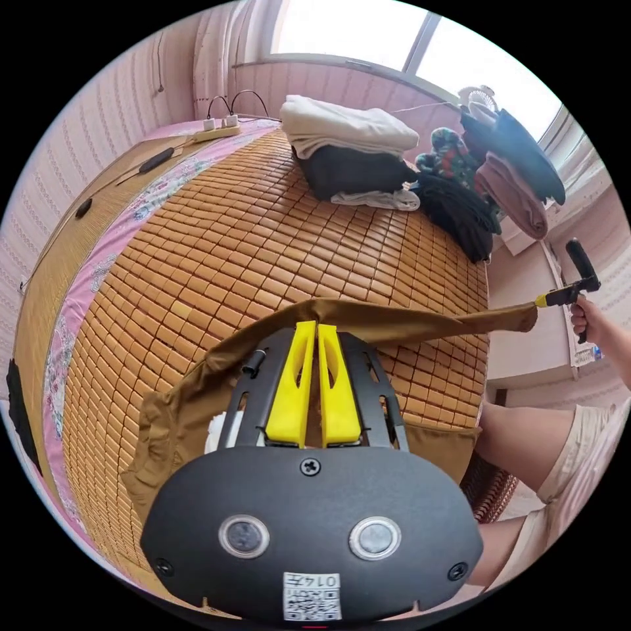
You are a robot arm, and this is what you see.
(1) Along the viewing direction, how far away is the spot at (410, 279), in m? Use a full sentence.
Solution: In camera coordinates, the spot at (410, 279) has a depth of 0.36 metres.
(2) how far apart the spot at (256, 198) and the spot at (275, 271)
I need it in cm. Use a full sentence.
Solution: The distance of the spot at (256, 198) from the spot at (275, 271) is about 22 centimetres.
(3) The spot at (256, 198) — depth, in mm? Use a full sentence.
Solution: From the lens, the spot at (256, 198) is about 364 millimetres away.
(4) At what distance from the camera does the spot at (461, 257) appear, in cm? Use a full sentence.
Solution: In this image, the depth of the spot at (461, 257) is roughly 42 centimetres.
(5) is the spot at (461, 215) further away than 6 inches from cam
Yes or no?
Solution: Yes.
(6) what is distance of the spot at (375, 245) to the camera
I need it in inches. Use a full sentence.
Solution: Seen from the camera, the spot at (375, 245) lies at a depth of 15 inches.
